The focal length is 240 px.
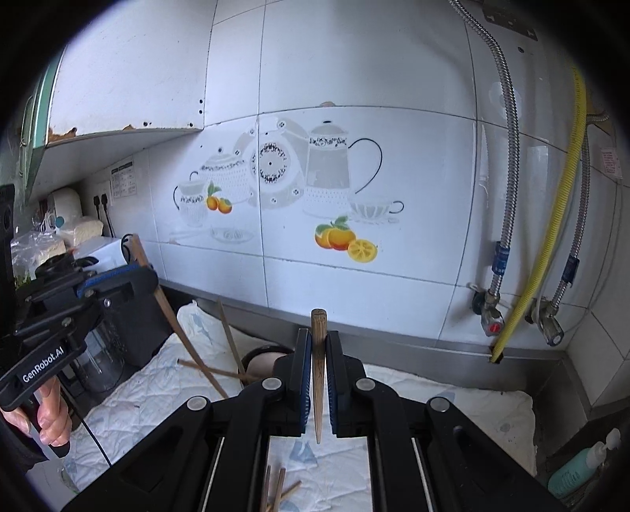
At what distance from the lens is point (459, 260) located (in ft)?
1.040

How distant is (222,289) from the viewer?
0.506 metres

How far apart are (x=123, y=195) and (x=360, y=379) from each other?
30.52 inches

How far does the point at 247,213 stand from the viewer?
0.405 m

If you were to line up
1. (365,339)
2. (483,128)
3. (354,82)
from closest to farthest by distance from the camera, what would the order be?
(483,128)
(354,82)
(365,339)

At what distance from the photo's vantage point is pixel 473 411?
1.035 ft

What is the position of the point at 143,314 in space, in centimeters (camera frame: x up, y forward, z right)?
(-9.5, 42.9, -38.4)

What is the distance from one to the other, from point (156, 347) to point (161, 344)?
20mm

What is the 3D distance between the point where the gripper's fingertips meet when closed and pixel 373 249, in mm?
254

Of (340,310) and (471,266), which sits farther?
(340,310)

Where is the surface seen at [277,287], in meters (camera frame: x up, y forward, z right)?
(-0.029, 0.450, -0.073)

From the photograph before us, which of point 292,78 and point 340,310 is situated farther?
point 340,310

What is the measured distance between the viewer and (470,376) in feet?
1.151

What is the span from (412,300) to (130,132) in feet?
1.690

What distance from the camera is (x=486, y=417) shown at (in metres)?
0.297

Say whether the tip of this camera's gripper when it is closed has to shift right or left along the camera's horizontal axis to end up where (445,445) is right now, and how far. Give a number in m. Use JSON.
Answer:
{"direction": "right", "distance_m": 0.034}

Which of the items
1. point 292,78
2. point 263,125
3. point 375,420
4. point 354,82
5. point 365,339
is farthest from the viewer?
point 365,339

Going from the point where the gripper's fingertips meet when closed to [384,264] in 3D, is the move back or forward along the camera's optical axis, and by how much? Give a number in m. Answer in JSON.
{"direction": "forward", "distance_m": 0.233}

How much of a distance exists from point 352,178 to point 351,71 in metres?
0.168

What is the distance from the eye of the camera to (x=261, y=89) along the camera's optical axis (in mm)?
303

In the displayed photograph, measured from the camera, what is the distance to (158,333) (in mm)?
476

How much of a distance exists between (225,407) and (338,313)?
0.367m

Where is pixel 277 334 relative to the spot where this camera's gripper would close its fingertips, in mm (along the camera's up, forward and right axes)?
(-86, 331, -77)

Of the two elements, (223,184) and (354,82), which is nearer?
(354,82)

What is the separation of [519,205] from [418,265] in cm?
18.9

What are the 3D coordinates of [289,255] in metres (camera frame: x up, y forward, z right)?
(0.029, 0.411, -0.047)

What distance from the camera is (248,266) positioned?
1.483ft
